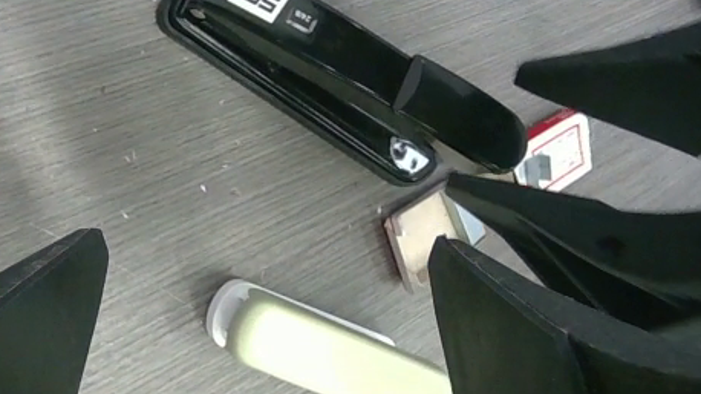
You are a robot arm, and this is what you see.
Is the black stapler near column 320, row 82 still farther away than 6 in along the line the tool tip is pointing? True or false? False
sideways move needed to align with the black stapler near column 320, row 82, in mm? My estimate is 20 mm to the right.
